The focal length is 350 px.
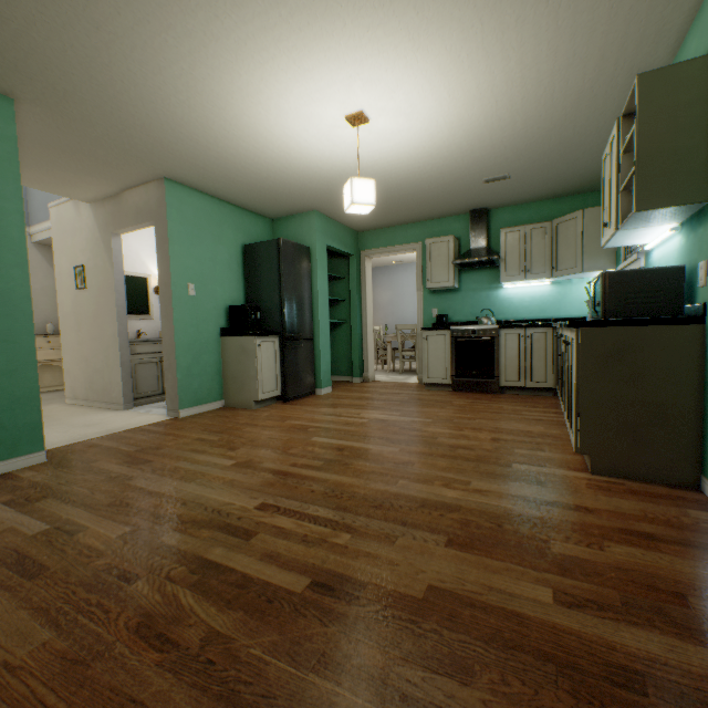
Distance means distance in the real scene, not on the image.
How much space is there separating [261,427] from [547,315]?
12.8ft

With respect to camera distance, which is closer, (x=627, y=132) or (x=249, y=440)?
(x=627, y=132)

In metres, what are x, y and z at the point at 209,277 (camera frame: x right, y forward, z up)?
(-1.68, 4.13, 0.90)

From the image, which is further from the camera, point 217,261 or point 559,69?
point 217,261

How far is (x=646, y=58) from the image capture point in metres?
2.20

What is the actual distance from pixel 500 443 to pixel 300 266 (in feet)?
10.4

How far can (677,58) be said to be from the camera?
7.05ft

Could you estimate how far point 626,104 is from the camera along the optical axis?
2.06 m

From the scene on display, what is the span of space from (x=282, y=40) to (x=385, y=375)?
17.6ft

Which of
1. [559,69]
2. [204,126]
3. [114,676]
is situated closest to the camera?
[114,676]

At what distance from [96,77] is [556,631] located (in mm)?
3552

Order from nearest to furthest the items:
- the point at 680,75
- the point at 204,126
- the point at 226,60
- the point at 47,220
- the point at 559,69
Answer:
the point at 680,75, the point at 226,60, the point at 559,69, the point at 204,126, the point at 47,220

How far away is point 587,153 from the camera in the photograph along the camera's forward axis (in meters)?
3.40

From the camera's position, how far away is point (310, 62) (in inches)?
84.5

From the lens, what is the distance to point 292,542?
148 cm

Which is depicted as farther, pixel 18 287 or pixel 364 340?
pixel 364 340

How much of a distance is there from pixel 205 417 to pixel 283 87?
3.04m

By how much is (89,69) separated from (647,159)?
3.23m

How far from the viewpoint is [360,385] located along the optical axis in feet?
18.5

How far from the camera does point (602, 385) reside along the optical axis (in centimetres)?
200

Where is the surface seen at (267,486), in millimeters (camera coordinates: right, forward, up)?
(-497, 2027, -757)

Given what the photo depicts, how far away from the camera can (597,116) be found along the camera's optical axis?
280 cm

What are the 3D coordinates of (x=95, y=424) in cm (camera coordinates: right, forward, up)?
(-264, 362, -72)
